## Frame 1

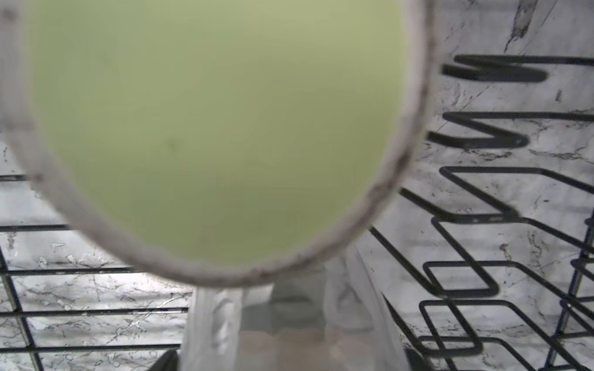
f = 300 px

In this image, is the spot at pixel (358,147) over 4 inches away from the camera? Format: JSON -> {"estimate": false}
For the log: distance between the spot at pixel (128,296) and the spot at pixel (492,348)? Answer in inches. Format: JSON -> {"estimate_in": 10.4}
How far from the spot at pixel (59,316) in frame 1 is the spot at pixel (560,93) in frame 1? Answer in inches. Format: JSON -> {"estimate_in": 13.3}
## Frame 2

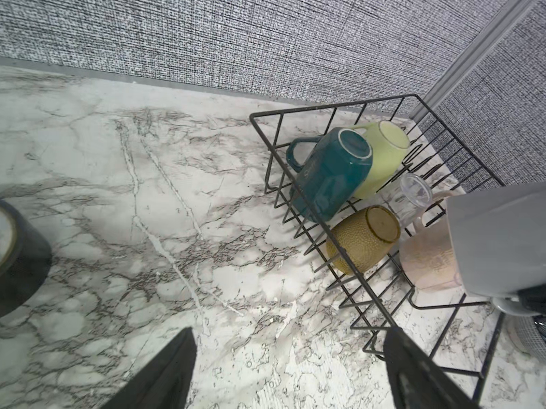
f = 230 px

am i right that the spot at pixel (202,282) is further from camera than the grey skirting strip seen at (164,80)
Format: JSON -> {"estimate": false}
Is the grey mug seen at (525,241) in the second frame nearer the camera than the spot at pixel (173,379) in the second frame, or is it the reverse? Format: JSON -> {"estimate": "spot at pixel (173,379) in the second frame"}
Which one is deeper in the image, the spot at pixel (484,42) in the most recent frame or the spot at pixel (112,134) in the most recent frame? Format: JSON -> {"estimate": "spot at pixel (484,42) in the most recent frame"}
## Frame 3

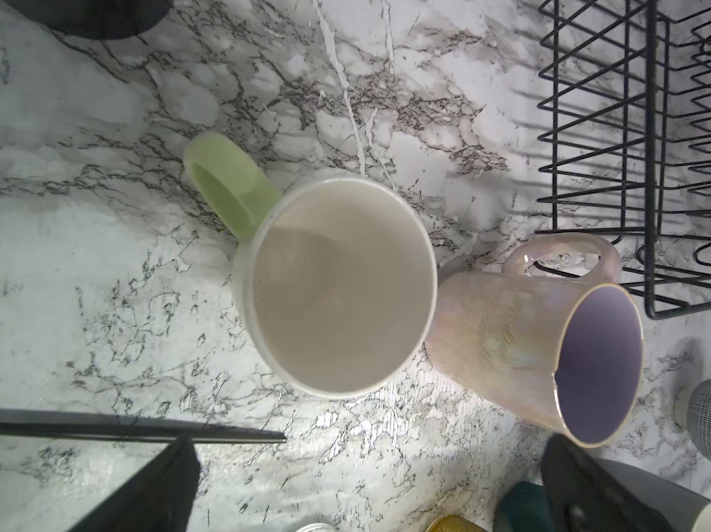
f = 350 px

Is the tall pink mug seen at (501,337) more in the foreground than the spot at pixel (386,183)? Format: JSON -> {"estimate": true}
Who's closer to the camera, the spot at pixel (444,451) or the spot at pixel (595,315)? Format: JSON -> {"estimate": "spot at pixel (595,315)"}
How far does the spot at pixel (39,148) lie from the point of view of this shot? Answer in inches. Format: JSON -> {"estimate_in": 6.9}
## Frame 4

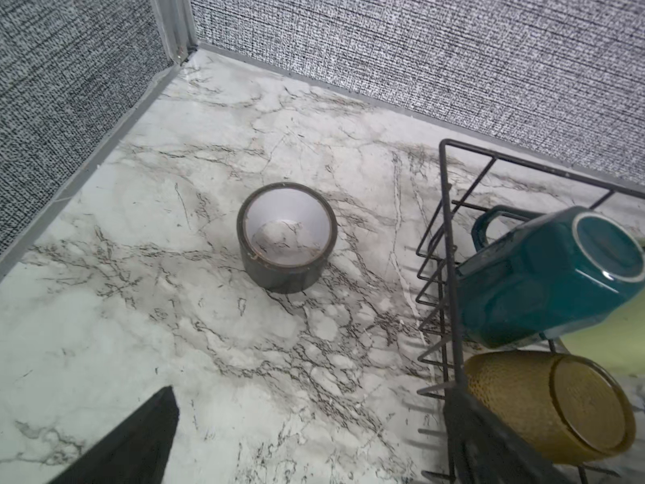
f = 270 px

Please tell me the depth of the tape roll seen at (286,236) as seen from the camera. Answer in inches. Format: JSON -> {"estimate_in": 11.8}
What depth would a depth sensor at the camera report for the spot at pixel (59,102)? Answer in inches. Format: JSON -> {"estimate_in": 12.1}
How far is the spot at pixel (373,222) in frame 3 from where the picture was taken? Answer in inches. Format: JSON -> {"estimate_in": 6.8}
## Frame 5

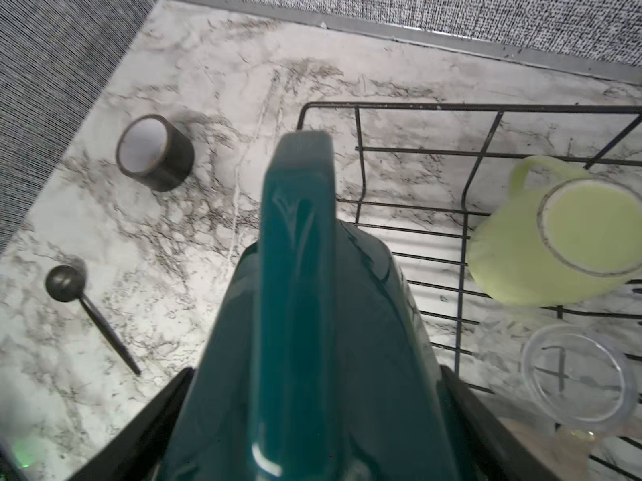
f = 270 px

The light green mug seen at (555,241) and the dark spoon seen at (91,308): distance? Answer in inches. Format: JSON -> {"estimate_in": 20.7}
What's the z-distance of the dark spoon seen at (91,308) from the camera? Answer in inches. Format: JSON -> {"estimate_in": 15.0}
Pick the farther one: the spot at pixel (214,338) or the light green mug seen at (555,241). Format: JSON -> {"estimate": "light green mug seen at (555,241)"}
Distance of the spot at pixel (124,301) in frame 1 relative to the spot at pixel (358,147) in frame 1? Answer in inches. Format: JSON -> {"estimate_in": 8.3}
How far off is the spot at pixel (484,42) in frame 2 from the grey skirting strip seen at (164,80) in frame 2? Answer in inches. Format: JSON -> {"estimate_in": 31.2}
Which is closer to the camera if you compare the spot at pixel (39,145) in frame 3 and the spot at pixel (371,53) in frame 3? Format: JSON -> {"estimate": "spot at pixel (39,145) in frame 3"}
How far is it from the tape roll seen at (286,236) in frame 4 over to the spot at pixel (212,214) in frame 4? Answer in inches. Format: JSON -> {"estimate_in": 3.4}
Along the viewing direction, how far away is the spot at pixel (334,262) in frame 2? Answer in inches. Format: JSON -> {"estimate_in": 12.0}
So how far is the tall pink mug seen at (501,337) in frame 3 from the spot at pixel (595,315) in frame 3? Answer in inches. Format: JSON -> {"estimate_in": 2.8}
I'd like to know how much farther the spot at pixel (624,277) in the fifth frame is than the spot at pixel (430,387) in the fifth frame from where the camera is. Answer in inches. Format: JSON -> {"estimate_in": 3.5}
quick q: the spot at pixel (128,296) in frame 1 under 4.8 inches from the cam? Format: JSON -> {"estimate": false}
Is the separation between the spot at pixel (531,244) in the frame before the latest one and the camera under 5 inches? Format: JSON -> {"estimate": false}
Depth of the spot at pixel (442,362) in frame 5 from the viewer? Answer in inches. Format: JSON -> {"estimate_in": 11.0}
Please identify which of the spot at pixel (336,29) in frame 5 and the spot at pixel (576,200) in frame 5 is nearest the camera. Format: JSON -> {"estimate": "spot at pixel (576,200) in frame 5"}
